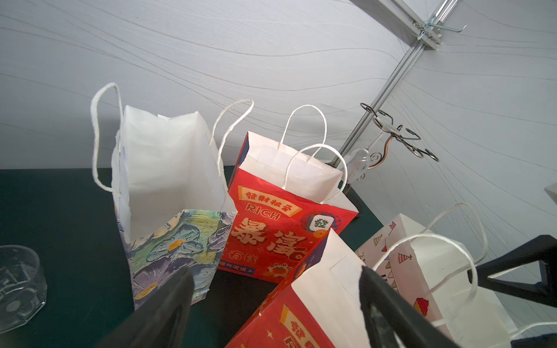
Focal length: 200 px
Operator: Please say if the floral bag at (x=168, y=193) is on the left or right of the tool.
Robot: left
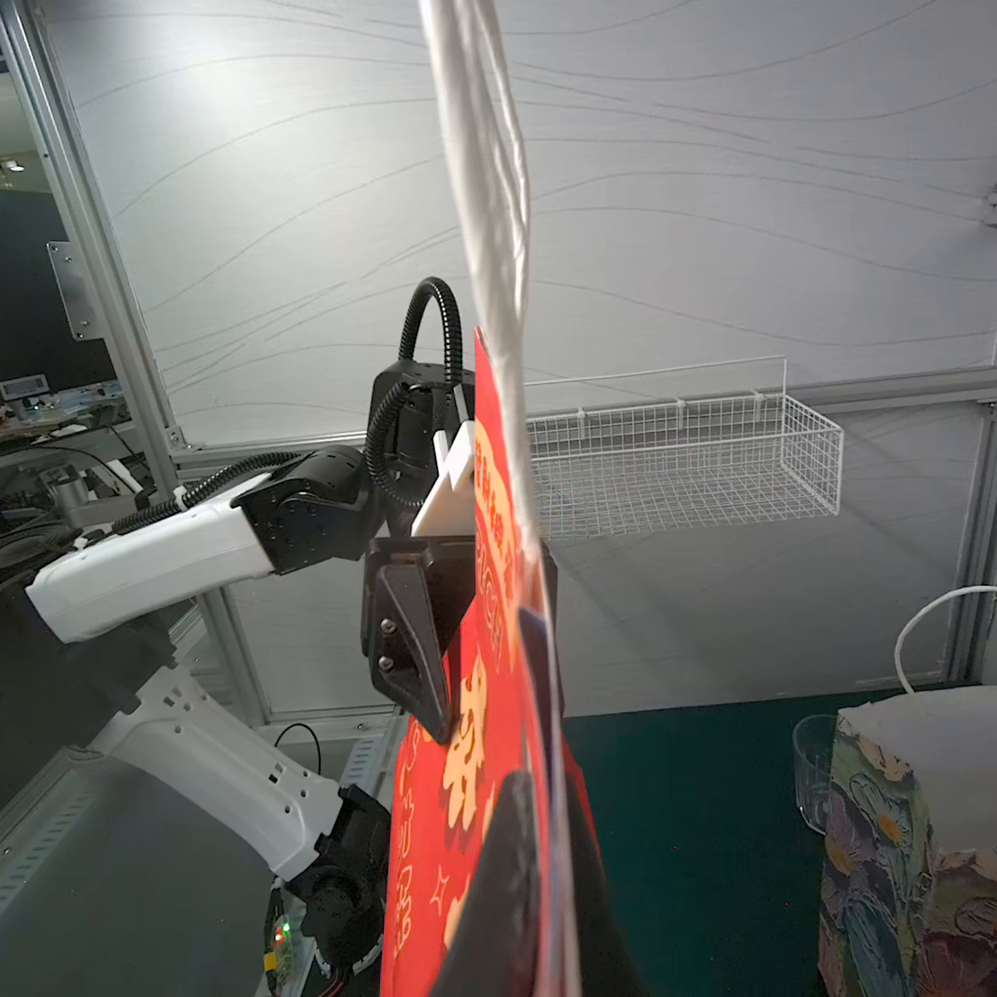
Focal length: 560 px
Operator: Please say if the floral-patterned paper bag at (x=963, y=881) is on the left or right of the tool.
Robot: right
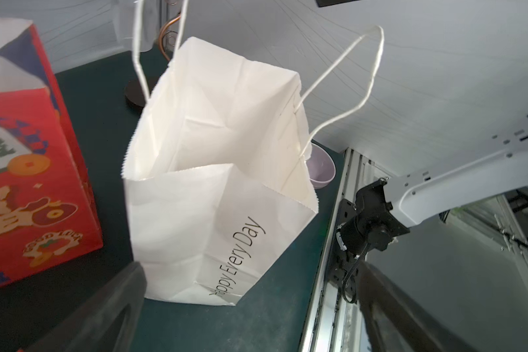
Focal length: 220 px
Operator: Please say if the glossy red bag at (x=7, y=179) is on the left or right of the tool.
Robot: left
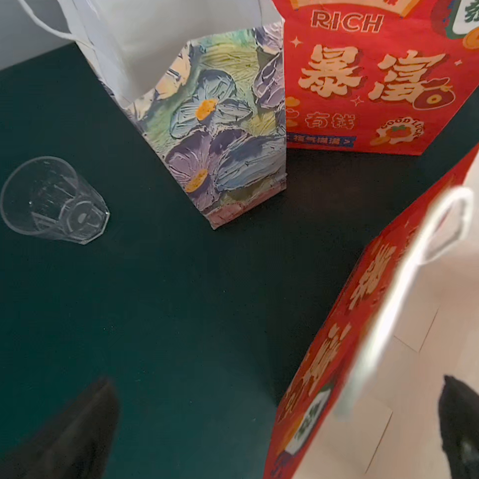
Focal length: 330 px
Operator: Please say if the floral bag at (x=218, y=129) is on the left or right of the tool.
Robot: left
